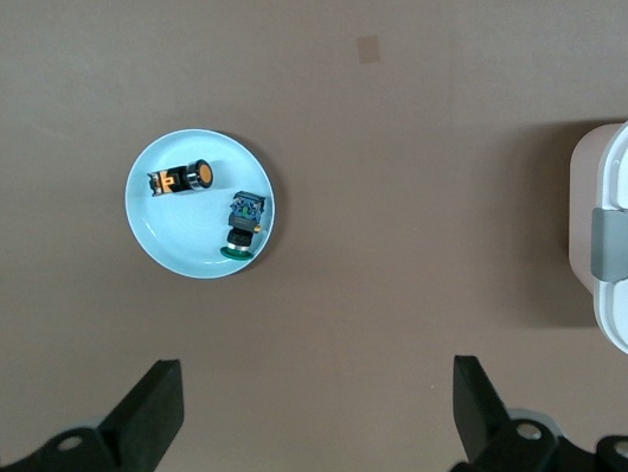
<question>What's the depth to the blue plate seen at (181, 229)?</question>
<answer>about 57.6 cm</answer>
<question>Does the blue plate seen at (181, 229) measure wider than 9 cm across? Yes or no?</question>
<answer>yes</answer>
